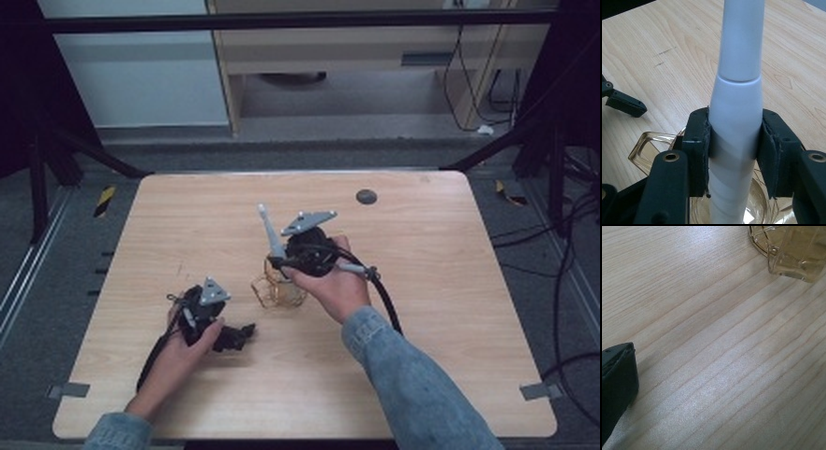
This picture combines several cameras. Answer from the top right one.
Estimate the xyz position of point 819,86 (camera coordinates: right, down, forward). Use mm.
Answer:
(139, -34, 264)

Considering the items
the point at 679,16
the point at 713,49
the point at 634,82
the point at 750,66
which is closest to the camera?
the point at 750,66

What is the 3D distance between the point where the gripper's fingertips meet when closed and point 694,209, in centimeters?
11.1

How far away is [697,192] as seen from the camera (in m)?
0.08

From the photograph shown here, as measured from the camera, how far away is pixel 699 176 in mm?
76

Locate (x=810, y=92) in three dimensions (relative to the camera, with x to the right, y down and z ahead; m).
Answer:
(0.123, -0.025, 0.257)

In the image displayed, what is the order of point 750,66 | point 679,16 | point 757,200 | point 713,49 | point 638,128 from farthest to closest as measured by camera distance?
point 679,16 > point 713,49 > point 638,128 > point 757,200 > point 750,66

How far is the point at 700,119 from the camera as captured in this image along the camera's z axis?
91 millimetres

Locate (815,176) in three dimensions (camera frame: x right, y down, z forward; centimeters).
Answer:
(3.0, 1.9, 5.9)

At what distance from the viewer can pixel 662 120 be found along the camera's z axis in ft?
0.80

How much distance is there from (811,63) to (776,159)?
0.26 metres

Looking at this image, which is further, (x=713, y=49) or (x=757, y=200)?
(x=713, y=49)

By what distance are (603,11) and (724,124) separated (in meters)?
1.43

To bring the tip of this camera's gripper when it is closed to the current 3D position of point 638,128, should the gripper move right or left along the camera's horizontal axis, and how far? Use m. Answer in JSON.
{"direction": "left", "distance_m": 0.099}

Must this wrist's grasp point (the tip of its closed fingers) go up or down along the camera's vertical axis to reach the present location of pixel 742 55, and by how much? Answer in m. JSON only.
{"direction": "up", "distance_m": 0.027}

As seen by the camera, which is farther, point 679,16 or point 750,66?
point 679,16

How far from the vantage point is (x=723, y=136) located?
8.8 centimetres

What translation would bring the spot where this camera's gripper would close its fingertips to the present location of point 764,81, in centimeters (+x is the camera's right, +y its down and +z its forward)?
(5.7, -4.7, 15.8)

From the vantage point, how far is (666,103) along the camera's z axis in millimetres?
258

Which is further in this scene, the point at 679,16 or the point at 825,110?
the point at 679,16

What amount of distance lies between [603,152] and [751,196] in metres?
0.17

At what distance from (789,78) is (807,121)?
0.224ft

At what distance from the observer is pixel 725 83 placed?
79 millimetres

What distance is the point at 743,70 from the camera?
7.5cm

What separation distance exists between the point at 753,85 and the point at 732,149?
3.0cm

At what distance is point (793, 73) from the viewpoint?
0.28m

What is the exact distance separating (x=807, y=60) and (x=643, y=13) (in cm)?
29.7
